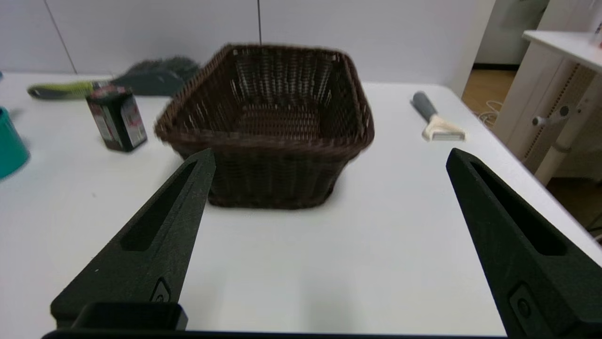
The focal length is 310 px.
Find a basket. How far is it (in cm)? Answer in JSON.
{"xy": [270, 106], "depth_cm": 53.3}
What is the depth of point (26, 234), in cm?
30.4
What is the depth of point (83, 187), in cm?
36.4
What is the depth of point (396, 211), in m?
0.351
